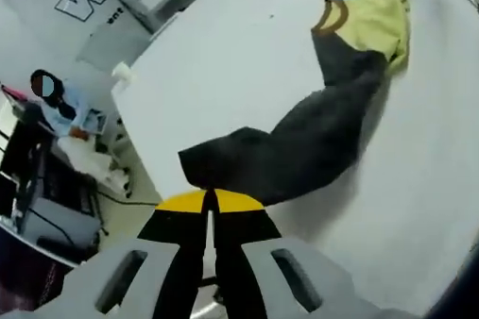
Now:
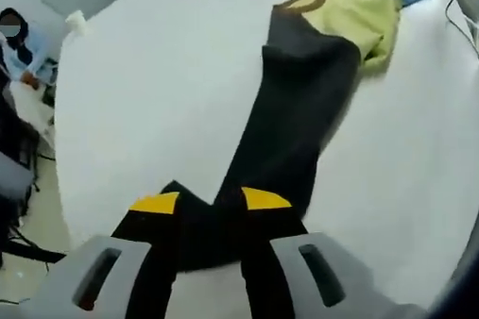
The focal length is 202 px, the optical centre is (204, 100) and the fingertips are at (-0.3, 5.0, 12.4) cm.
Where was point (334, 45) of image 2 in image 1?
[366, 58]
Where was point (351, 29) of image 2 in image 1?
[376, 39]
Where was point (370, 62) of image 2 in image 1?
[394, 63]
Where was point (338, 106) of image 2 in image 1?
[375, 114]
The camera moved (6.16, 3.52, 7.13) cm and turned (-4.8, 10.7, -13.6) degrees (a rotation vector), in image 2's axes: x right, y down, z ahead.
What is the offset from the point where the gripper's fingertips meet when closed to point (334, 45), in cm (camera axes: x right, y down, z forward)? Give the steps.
In image 1: (366, 58)
Lens distortion: too large to triangulate
Depth by eye ≈ 16.7 cm
Right of the camera ≈ 13.2 cm
Down from the camera ≈ -5.6 cm
From the fingertips = (right, down, depth) − fingertips = (13.2, -5.6, 16.7) − (-0.3, 5.0, 12.4) = (13.5, -10.6, 4.3) cm
Would closing now pinch that exact spot? no
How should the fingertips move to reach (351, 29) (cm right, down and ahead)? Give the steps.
In image 1: (376, 39)
Lens distortion: too large to triangulate
Depth by eye ≈ 18.2 cm
Right of the camera ≈ 17.7 cm
Down from the camera ≈ -8.5 cm
From the fingertips = (right, down, depth) − fingertips = (17.7, -8.5, 18.2) − (-0.3, 5.0, 12.4) = (18.0, -13.5, 5.8) cm
Would closing now pinch that exact spot? no
